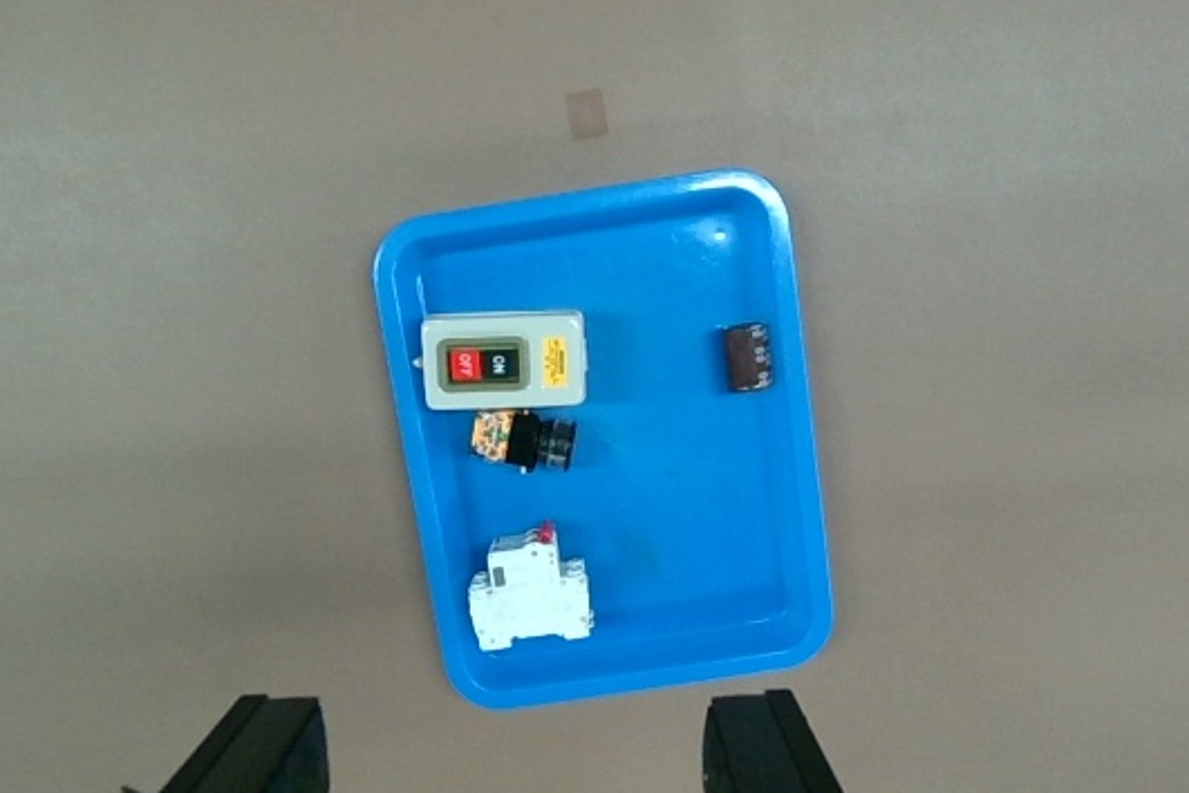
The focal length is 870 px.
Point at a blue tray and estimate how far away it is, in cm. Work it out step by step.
Pixel: (686, 502)
Opposite edges: (572, 194), (647, 686)
Apparent size = √((647 - 572)² + (686 - 194)²) = 498 px
True size ≈ 33.3 cm
Distance = focal length · true size / apparent size = 870 · 33.3 / 498 = 58.2 cm
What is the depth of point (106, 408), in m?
0.592
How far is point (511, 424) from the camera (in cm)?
56.2
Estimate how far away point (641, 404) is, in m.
0.590
